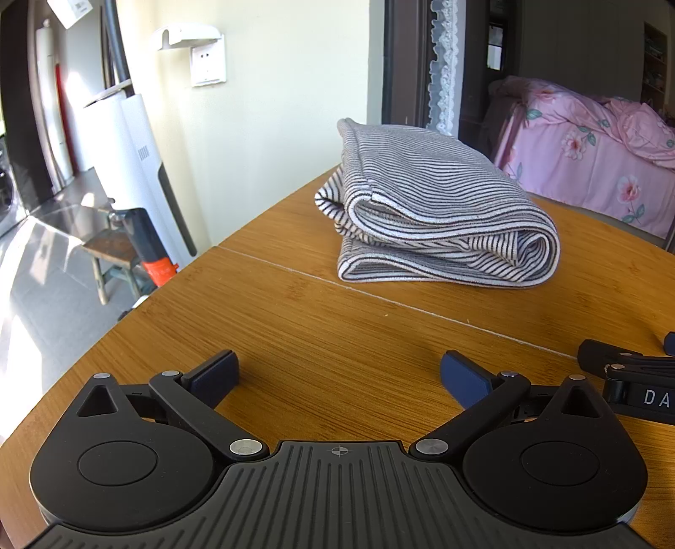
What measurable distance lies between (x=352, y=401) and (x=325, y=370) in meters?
0.02

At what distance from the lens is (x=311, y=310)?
189mm

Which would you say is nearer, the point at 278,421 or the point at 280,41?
the point at 278,421

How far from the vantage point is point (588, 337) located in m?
0.17

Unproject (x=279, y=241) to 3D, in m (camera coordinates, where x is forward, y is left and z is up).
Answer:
(0.251, 0.046, 0.029)

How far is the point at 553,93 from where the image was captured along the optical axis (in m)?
0.77

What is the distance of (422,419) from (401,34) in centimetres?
60.9

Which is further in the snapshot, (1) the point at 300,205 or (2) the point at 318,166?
(2) the point at 318,166

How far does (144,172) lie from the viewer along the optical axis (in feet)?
1.74

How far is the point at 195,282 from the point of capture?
0.693 feet

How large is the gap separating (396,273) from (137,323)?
0.576 feet

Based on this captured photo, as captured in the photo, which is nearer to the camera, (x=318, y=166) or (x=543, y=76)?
(x=318, y=166)

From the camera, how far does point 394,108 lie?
546mm

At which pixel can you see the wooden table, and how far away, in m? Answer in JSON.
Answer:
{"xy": [321, 333], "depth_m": 0.175}

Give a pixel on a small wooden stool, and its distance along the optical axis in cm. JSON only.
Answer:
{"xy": [111, 253], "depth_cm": 75.0}

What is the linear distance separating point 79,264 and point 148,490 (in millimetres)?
1603

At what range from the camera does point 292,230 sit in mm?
266

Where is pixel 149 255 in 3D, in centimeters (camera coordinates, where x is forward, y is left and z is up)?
(62.4, 42.5, 5.0)

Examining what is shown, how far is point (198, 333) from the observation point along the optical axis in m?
0.17

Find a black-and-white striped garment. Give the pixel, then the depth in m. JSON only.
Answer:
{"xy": [439, 211], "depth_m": 0.188}
